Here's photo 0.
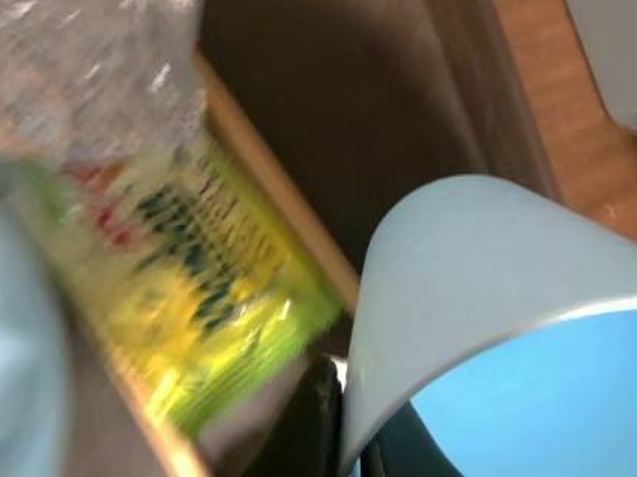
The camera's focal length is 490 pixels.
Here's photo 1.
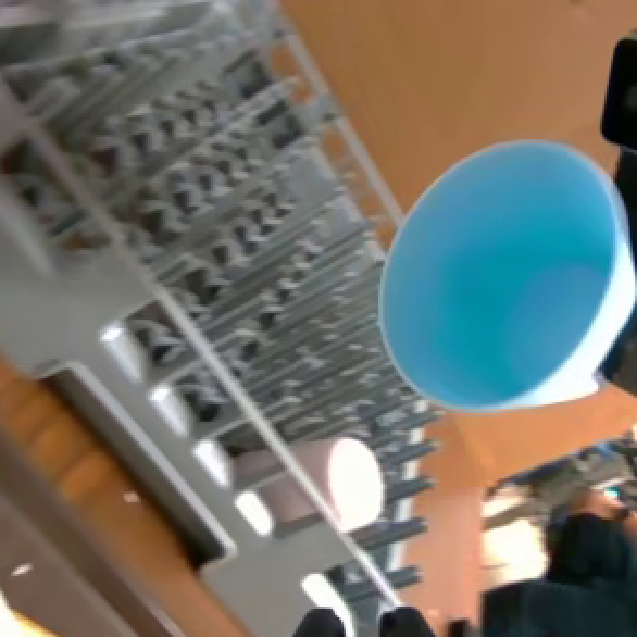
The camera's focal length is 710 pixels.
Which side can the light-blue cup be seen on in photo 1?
right

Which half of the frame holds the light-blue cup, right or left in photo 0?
right

